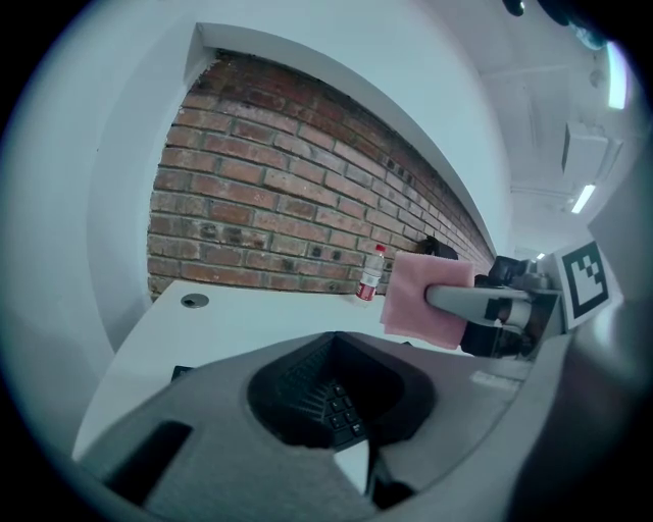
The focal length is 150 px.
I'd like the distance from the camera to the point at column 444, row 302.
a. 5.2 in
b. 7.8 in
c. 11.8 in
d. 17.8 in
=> a.
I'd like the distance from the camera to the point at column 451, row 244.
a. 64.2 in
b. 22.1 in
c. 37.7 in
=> c.
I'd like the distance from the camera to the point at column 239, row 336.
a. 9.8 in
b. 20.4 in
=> a.
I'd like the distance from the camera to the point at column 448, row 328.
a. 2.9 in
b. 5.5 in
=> b.
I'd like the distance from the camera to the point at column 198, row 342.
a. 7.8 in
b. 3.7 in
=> a.
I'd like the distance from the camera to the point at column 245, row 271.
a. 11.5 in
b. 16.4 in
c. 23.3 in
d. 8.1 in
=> b.
